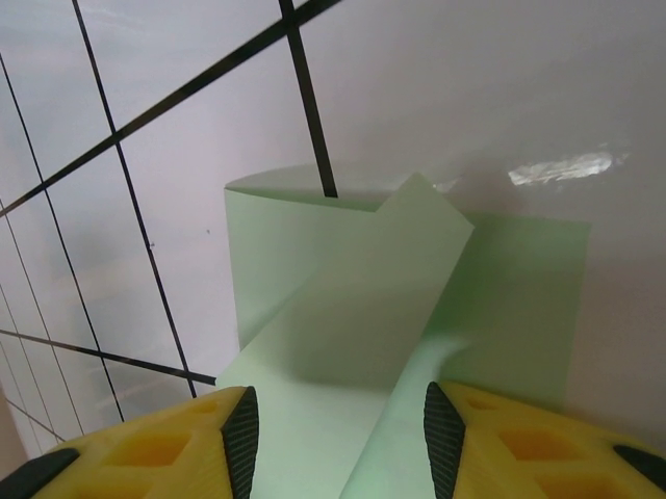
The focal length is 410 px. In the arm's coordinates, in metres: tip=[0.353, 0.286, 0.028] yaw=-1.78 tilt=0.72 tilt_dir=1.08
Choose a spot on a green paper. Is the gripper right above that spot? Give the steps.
Green paper: pixel (325, 363)
Spot straight below the gripper: (362, 389)
Offset right in the image ≈ -0.010 m
Offset up in the image ≈ 0.004 m
Image right, in the arm's axes = (cos(yaw), sin(yaw)) = (cos(-1.78), sin(-1.78)) = (-0.208, -0.978)
Image up, in the arm's axes = (-sin(yaw), cos(yaw)) = (0.978, -0.208)
Move = offset right · image right + offset up · image up = -0.010 · (-0.208, -0.978) + 0.004 · (0.978, -0.208) = (0.006, 0.009) m
Goal = tip + move = (0.353, 0.286) + (0.006, 0.009) = (0.359, 0.295) m
Distance to move = √(0.006² + 0.009²) = 0.011 m
Lined up (within 0.02 m)? 0.011 < 0.02, so yes
